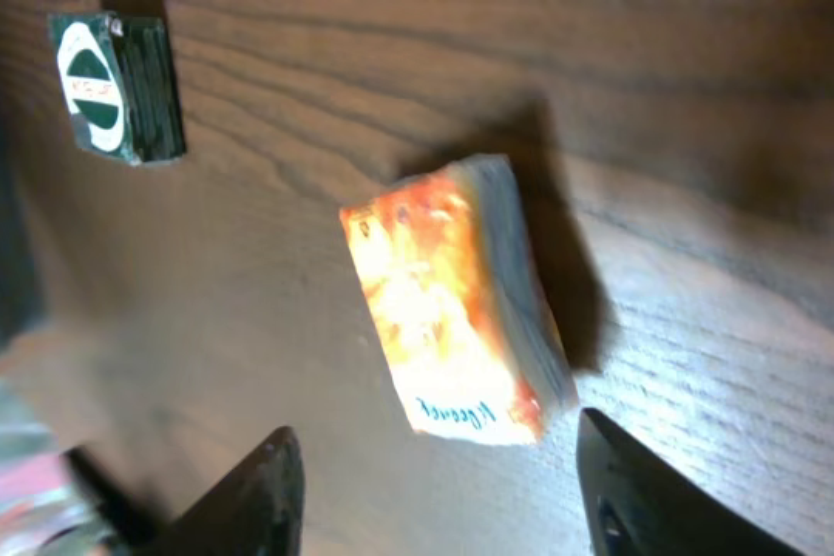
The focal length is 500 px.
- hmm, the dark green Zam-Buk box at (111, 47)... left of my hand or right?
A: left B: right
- A: left
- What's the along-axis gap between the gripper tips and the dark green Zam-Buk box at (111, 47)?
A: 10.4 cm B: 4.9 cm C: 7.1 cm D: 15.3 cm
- D: 15.3 cm
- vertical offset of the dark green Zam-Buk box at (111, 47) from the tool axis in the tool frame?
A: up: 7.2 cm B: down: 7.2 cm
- A: up: 7.2 cm
